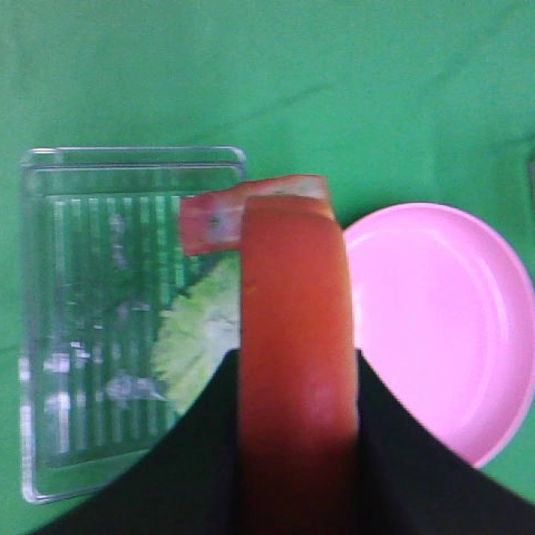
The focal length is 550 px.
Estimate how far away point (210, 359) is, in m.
0.355
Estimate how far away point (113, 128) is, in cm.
38.5
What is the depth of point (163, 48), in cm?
40.6
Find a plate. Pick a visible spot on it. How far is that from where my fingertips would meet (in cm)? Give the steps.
Where the fingertips would meet: at (289, 387), depth ≈ 12.1 cm
Plate: at (449, 326), depth ≈ 44.7 cm
Forward = object depth − fingertip depth = 44.7 − 12.1 = 32.6 cm
Right of the fingertips ≈ 13.0 cm
Down from the fingertips ≈ 3.6 cm
Distance = √(forward² + right² + down²) = √(32.6² + 13.0² + 3.6²) = 35.3 cm
